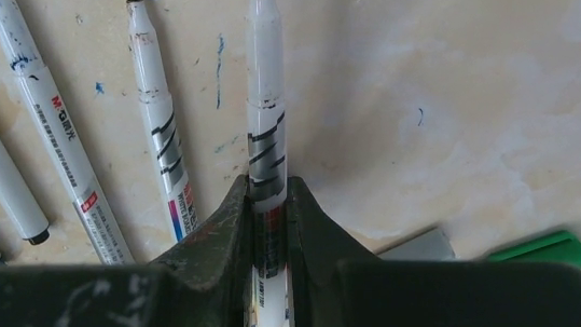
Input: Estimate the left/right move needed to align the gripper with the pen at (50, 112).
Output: left by 0.069 m
